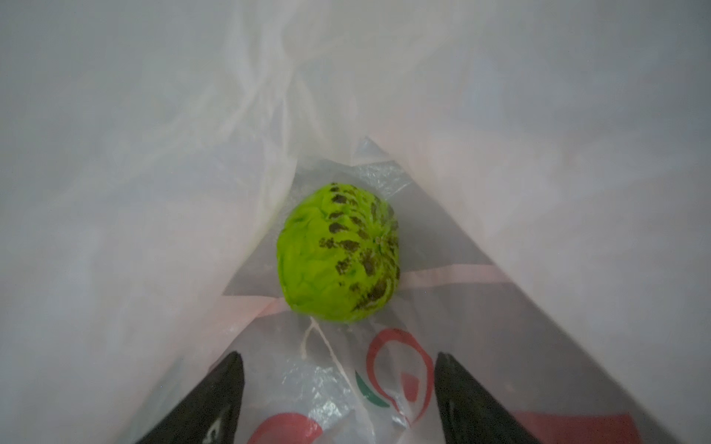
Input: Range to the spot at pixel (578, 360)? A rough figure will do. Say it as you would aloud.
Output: Thirteen centimetres.
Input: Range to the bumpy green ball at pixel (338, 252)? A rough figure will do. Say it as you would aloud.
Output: Twelve centimetres.
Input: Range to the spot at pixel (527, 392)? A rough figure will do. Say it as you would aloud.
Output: Thirteen centimetres.
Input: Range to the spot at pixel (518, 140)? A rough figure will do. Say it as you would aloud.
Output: Seventeen centimetres.
